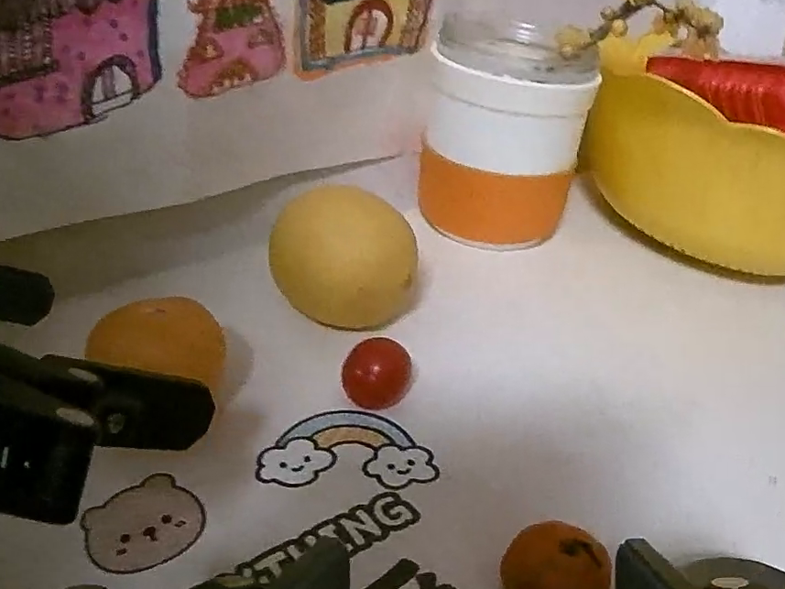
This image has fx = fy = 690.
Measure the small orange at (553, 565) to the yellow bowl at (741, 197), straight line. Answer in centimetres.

The vector from the small orange at (553, 565) to the yellow bowl at (741, 197) has a length of 22.5 centimetres.

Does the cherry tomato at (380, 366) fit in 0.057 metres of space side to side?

yes

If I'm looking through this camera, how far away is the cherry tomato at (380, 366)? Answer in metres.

Seen from the camera, the cherry tomato at (380, 366) lies at a depth of 0.232 metres.

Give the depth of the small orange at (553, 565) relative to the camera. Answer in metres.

The small orange at (553, 565) has a depth from the camera of 0.175 metres.

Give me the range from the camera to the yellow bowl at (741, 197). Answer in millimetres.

Seen from the camera, the yellow bowl at (741, 197) lies at a depth of 312 millimetres.

